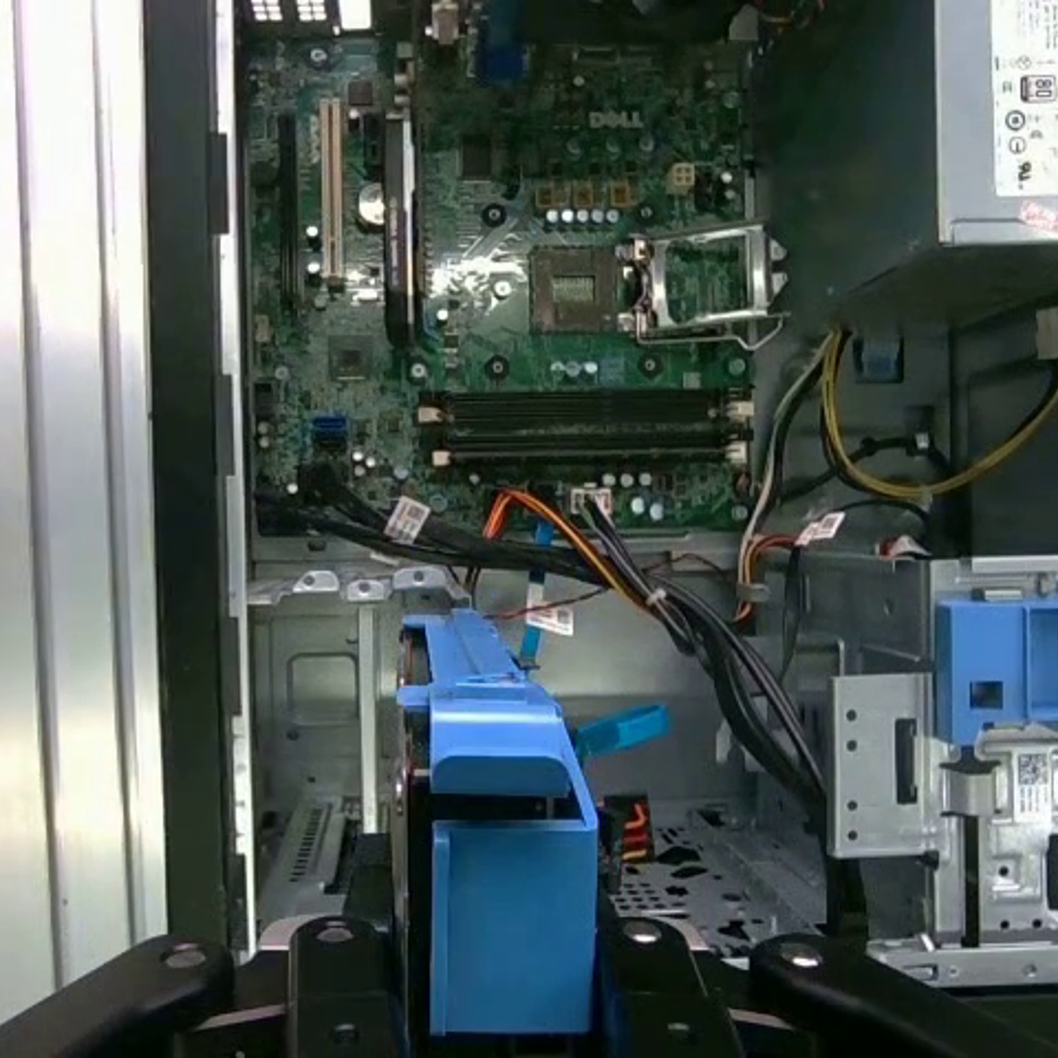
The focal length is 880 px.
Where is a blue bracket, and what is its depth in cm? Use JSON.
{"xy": [512, 880], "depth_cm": 11.0}
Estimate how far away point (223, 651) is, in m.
0.28
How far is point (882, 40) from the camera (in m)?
0.32
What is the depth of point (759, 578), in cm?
41.6
